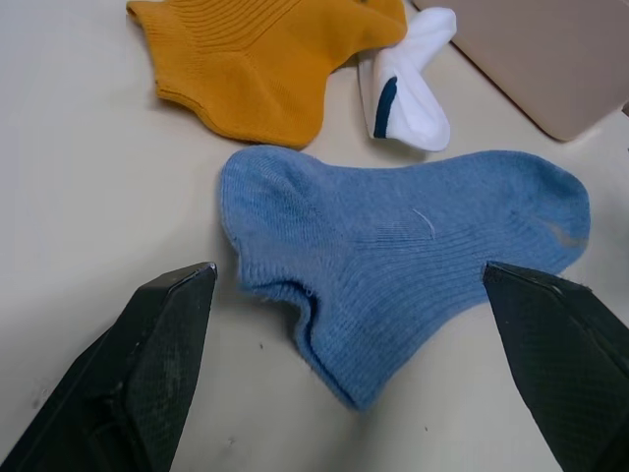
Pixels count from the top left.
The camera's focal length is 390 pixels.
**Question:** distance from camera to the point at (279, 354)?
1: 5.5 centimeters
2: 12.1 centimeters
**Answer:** 2

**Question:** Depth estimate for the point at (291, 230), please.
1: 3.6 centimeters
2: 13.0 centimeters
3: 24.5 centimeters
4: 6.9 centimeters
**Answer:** 2

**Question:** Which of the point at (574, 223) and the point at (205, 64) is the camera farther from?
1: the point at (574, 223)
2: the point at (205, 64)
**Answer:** 1

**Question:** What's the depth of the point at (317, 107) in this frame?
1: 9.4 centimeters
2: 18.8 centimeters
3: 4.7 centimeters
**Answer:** 2

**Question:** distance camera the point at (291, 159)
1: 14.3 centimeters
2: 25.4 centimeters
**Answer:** 1

